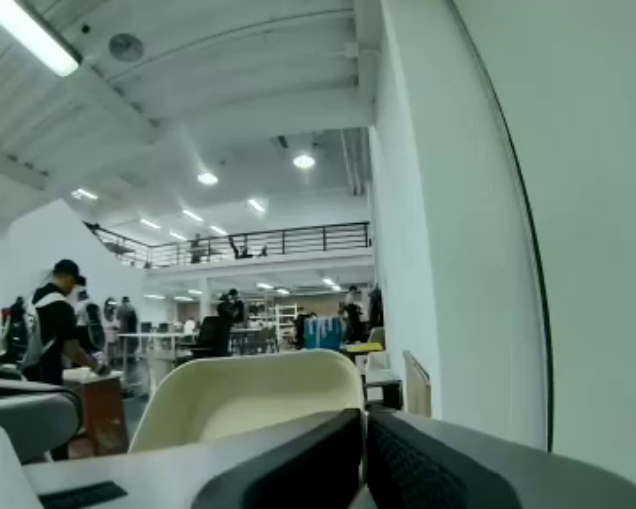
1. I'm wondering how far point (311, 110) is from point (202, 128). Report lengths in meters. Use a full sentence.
The vector from point (202, 128) to point (311, 110) has a length of 0.974 m.
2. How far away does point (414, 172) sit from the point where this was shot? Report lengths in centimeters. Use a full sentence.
From the viewpoint of this photo, point (414, 172) is 59.8 cm away.
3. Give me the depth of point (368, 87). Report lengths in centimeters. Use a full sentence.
Point (368, 87) is at a depth of 185.0 cm.
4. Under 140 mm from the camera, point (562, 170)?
No.
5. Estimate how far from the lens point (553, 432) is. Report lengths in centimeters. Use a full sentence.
The distance between the lens and point (553, 432) is 33.9 cm.
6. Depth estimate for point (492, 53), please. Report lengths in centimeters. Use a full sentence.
From the viewpoint of this photo, point (492, 53) is 51.3 cm away.
